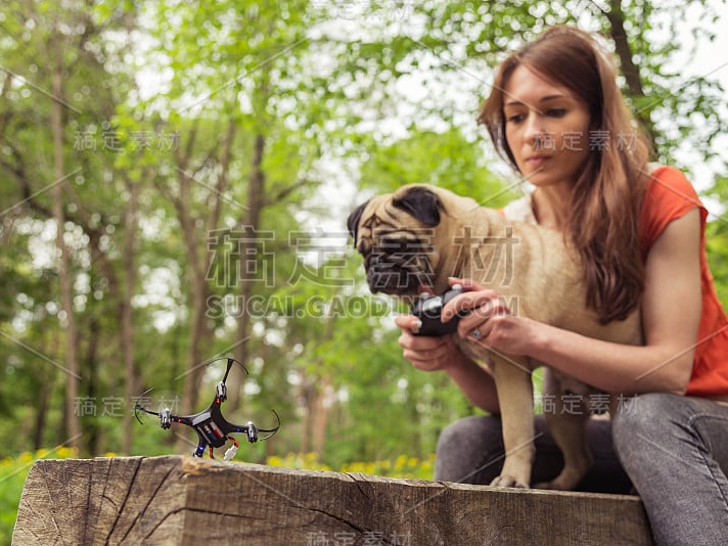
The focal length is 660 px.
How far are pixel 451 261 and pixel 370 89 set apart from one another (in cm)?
389

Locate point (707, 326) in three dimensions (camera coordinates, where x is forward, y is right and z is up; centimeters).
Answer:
(221, 114, -18)

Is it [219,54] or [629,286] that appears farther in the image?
[219,54]

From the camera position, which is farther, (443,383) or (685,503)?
(443,383)

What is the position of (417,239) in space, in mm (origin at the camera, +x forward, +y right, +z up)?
(2165, 176, 109)

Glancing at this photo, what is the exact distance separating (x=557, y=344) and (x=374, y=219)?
28.4 inches

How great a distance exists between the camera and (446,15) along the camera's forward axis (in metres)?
4.66

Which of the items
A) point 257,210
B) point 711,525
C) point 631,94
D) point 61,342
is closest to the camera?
point 711,525

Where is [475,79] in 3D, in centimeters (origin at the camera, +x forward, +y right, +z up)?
(502, 85, 147)

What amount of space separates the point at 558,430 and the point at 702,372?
507 millimetres

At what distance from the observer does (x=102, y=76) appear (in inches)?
462

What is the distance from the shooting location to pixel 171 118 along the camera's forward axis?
5620 millimetres

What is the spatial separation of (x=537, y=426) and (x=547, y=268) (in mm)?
637

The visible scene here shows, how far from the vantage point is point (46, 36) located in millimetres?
10531

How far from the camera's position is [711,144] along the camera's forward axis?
4.00 m

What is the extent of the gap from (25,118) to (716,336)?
13.7 m

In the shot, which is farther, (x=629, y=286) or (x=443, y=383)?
(x=443, y=383)

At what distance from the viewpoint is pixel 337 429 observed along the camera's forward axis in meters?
16.3

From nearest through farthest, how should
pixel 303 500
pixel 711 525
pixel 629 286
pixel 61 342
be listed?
pixel 303 500, pixel 711 525, pixel 629 286, pixel 61 342

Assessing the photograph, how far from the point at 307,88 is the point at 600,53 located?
3.50 meters

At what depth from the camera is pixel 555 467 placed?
2.43m

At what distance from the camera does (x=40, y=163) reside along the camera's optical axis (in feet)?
41.7

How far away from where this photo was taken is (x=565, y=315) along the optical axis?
7.16 ft
